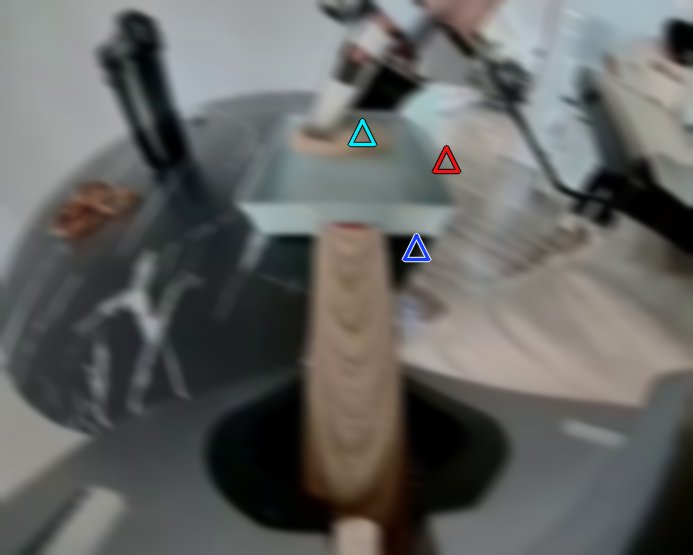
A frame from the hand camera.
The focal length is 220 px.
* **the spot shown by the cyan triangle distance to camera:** 179 mm
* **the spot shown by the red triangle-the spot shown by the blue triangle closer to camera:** The spot shown by the blue triangle
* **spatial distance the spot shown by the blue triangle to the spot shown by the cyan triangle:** 118 mm
